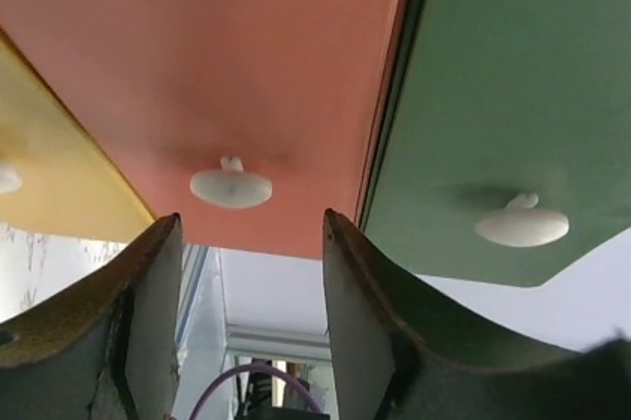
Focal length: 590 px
you're the gripper. is the white knob at (522,224) less than 5.6 inches from your fingertips? (yes/no)
yes
